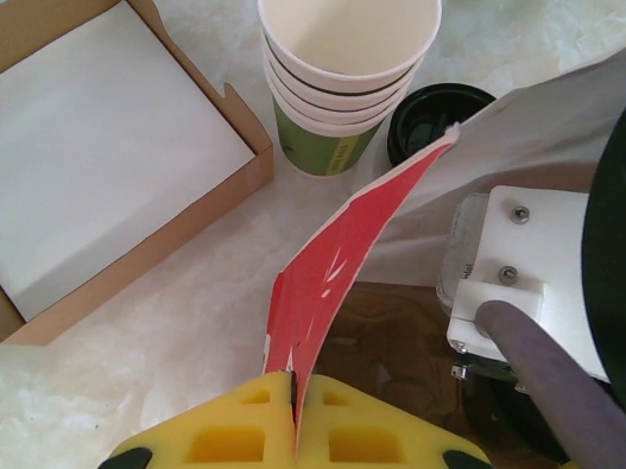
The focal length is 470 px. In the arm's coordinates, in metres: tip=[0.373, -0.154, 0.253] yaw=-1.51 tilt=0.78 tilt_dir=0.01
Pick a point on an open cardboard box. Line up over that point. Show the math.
Open cardboard box: pixel (160, 232)
Where the gripper would land: (279, 389)
Error right in the image ≈ -0.076 m
Error up in the image ≈ 0.094 m
Image right, in the arm's axes = (cos(yaw), sin(yaw)) = (cos(-1.51), sin(-1.51)) = (0.061, -0.998)
Image up, in the arm's axes = (-sin(yaw), cos(yaw)) = (0.998, 0.061)
Move = error right · image right + error up · image up = -0.076 · (0.061, -0.998) + 0.094 · (0.998, 0.061) = (0.089, 0.082) m
New position = tip + move = (0.373, -0.154) + (0.089, 0.082) = (0.462, -0.072) m
Distance to move = √(0.089² + 0.082²) = 0.121 m
Lined up before moving (within 0.02 m)? 0.121 ≥ 0.02, so no
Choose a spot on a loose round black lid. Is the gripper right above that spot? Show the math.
Loose round black lid: pixel (435, 119)
Where the gripper would land: (279, 389)
Error right in the image ≈ 0.116 m
Error up in the image ≈ 0.198 m
Image right, in the arm's axes = (cos(yaw), sin(yaw)) = (cos(-1.51), sin(-1.51)) = (0.061, -0.998)
Image up, in the arm's axes = (-sin(yaw), cos(yaw)) = (0.998, 0.061)
Move = error right · image right + error up · image up = 0.116 · (0.061, -0.998) + 0.198 · (0.998, 0.061) = (0.205, -0.104) m
New position = tip + move = (0.373, -0.154) + (0.205, -0.104) = (0.578, -0.258) m
Distance to move = √(0.205² + (-0.104)²) = 0.230 m
Lined up (within 0.02 m)? 0.230 ≥ 0.02, so no
